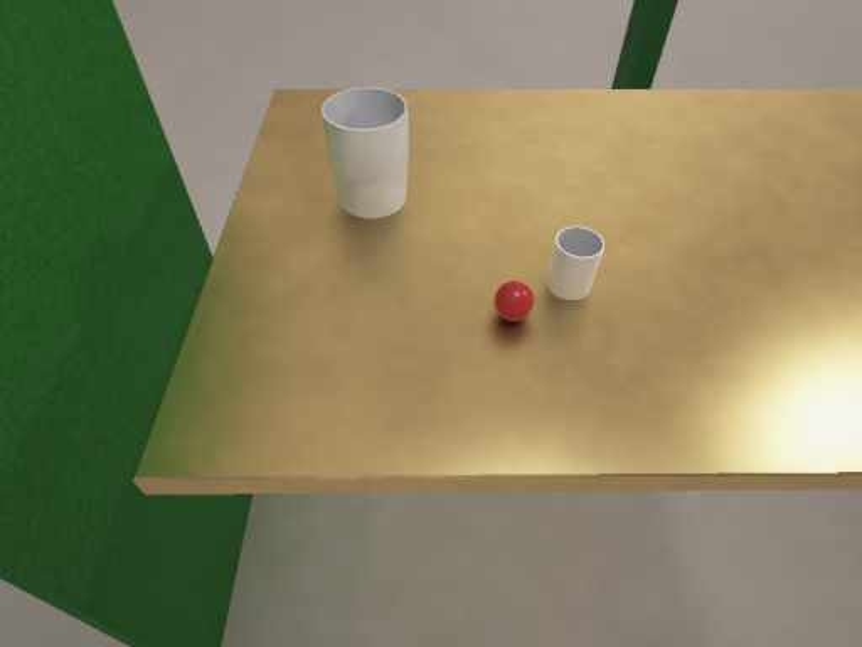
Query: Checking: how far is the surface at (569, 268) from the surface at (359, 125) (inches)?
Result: 12
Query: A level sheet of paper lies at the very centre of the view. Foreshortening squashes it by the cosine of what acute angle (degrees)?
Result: 41
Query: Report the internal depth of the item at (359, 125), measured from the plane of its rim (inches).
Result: 4
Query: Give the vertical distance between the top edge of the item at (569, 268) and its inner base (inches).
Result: 2
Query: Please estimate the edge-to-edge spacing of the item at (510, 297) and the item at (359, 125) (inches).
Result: 7
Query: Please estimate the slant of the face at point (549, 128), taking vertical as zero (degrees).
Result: 90
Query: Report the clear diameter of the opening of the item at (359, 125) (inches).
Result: 3
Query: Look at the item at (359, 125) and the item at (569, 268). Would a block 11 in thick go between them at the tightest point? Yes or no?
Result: no
